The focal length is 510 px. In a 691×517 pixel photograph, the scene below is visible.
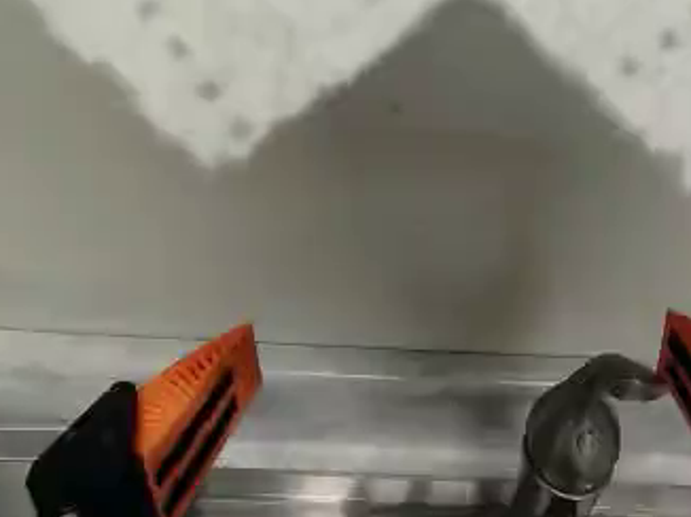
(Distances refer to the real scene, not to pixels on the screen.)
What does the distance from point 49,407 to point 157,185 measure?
0.770 feet

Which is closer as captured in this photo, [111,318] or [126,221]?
[126,221]

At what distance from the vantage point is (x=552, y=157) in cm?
25.5

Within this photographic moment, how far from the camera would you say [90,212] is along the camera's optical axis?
341mm

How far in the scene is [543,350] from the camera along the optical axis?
374 mm

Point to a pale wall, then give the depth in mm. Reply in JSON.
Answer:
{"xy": [391, 229], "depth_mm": 311}

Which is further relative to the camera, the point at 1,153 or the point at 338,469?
the point at 338,469

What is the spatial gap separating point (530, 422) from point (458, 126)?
15.9cm

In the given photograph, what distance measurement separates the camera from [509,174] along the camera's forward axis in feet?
0.879

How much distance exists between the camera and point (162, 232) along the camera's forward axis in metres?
0.343

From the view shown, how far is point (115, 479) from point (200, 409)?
3.3 cm

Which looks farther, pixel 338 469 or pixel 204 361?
pixel 338 469

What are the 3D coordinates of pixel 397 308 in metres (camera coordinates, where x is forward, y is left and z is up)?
(0.362, -0.038, -0.035)

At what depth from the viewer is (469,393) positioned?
0.380m

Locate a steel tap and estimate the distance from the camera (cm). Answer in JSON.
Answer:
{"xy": [569, 456], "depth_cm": 24.0}

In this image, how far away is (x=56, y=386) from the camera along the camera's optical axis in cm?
43.4

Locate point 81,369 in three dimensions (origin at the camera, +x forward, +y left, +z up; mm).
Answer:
(422, 184, -78)

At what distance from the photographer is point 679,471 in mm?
394

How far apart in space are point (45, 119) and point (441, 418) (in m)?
0.322
